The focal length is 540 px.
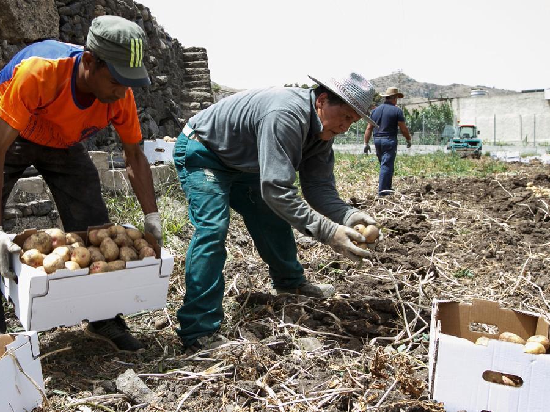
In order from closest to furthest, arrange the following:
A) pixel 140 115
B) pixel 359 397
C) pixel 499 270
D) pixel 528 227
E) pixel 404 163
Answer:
pixel 359 397
pixel 499 270
pixel 528 227
pixel 140 115
pixel 404 163

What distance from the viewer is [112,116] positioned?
2.98 m

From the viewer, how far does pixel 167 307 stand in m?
3.63

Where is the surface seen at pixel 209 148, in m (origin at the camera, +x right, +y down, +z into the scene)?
(-0.38, -0.33, 3.16)

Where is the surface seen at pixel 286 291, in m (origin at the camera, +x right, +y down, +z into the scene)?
(0.08, 0.60, 3.79)

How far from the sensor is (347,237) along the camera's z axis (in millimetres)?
2829

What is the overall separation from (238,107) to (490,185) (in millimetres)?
6560

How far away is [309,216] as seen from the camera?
2.82m

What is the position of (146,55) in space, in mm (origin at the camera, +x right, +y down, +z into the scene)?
(-2117, -2497, 8997)

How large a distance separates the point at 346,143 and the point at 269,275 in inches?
929

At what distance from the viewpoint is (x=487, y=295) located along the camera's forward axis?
149 inches

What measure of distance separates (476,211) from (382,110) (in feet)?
8.19

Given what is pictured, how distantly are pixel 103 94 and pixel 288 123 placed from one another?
0.93 meters

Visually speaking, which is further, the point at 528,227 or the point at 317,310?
the point at 528,227

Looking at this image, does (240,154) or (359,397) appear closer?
(359,397)

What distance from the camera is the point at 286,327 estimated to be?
325 cm

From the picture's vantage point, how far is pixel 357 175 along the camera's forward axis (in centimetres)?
1102

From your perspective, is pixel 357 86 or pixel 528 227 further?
pixel 528 227

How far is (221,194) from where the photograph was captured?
310 cm

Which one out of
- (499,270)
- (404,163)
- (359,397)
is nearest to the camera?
(359,397)

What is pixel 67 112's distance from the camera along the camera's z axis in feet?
9.06

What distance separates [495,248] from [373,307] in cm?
195

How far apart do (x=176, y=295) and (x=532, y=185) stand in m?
6.68
